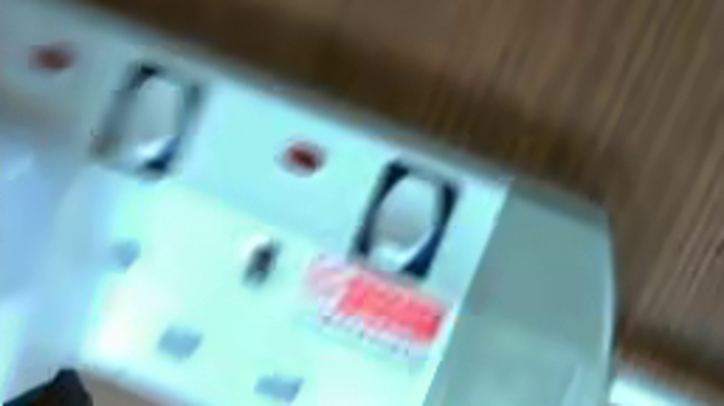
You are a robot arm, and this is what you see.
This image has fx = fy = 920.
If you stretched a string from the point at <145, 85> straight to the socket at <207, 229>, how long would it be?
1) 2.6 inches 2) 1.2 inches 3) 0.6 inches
2
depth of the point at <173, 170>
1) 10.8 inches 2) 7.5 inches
2
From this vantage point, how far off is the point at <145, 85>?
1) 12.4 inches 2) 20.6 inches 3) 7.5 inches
3
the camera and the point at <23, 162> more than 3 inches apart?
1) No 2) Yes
2
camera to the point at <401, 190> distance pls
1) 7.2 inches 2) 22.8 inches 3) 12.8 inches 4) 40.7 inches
1
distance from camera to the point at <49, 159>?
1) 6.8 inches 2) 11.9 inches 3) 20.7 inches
1
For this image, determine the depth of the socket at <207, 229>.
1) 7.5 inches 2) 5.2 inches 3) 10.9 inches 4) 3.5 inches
1
